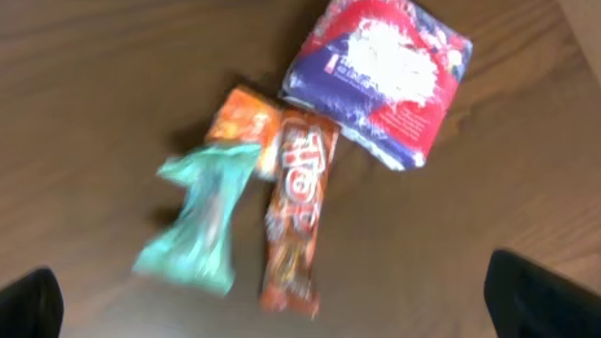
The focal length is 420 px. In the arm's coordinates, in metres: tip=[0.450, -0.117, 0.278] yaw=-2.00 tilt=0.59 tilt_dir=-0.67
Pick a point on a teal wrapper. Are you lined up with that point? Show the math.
Teal wrapper: pixel (196, 225)
Going straight down, the gripper lands at: (215, 226)
Gap right in the picture ≈ -0.015 m
Gap up in the picture ≈ 0.000 m
Picture right, in the arm's axes = (cos(yaw), sin(yaw)) = (cos(-2.00), sin(-2.00)) = (-0.416, -0.909)
Picture up, in the arm's axes = (-sin(yaw), cos(yaw)) = (0.909, -0.416)
Move = gap right · picture right + gap up · picture up = -0.015 · (-0.416, -0.909) + 0.000 · (0.909, -0.416) = (0.006, 0.014) m
Goal = tip + move = (0.450, -0.117) + (0.006, 0.014) = (0.456, -0.103) m
Length of the move = √(0.006² + 0.014²) = 0.015 m
Lined up (within 0.02 m)? 0.015 < 0.02, so yes
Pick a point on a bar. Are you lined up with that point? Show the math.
Bar: pixel (293, 219)
Going straight down, the gripper lands at: (215, 226)
Gap right in the picture ≈ 0.065 m
Gap up in the picture ≈ 0.004 m
Picture right, in the arm's axes = (cos(yaw), sin(yaw)) = (cos(-2.00), sin(-2.00)) = (-0.416, -0.909)
Picture up, in the arm's axes = (-sin(yaw), cos(yaw)) = (0.909, -0.416)
Move = gap right · picture right + gap up · picture up = 0.065 · (-0.416, -0.909) + 0.004 · (0.909, -0.416) = (-0.023, -0.061) m
Goal = tip + move = (0.450, -0.117) + (-0.023, -0.061) = (0.427, -0.178) m
Length of the move = √((-0.023)² + (-0.061)²) = 0.065 m
Lined up (within 0.02 m)? 0.065 ≥ 0.02, so no
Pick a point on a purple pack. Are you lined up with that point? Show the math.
Purple pack: pixel (377, 71)
Going straight down, the gripper lands at: (215, 226)
Gap right in the picture ≈ 0.128 m
Gap up in the picture ≈ 0.124 m
Picture right, in the arm's axes = (cos(yaw), sin(yaw)) = (cos(-2.00), sin(-2.00)) = (-0.416, -0.909)
Picture up, in the arm's axes = (-sin(yaw), cos(yaw)) = (0.909, -0.416)
Move = gap right · picture right + gap up · picture up = 0.128 · (-0.416, -0.909) + 0.124 · (0.909, -0.416) = (0.059, -0.168) m
Goal = tip + move = (0.450, -0.117) + (0.059, -0.168) = (0.509, -0.285) m
Length of the move = √(0.059² + (-0.168)²) = 0.178 m
Lined up (within 0.02 m)? 0.178 ≥ 0.02, so no
